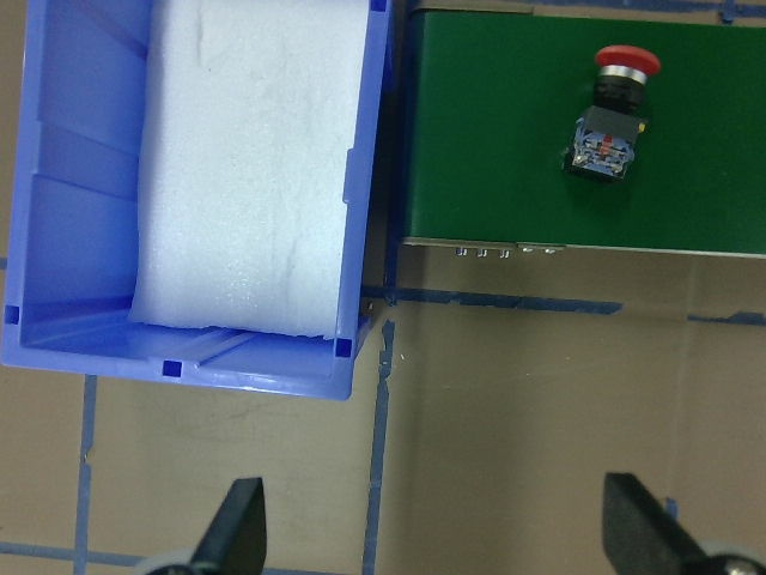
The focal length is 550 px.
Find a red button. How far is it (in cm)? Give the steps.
Location: (631, 56)
Edge pixels: (598, 52), (659, 64)
Span in the image = sqrt((659 - 598)^2 + (64 - 52)^2) = 62 px
Real span: about 3.8 cm
Distance = focal length * real span / span in the image = 550 * 3.8 / 62 = 33.7 cm
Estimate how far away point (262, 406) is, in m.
0.449
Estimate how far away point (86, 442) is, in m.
0.453
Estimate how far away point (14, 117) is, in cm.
44.6
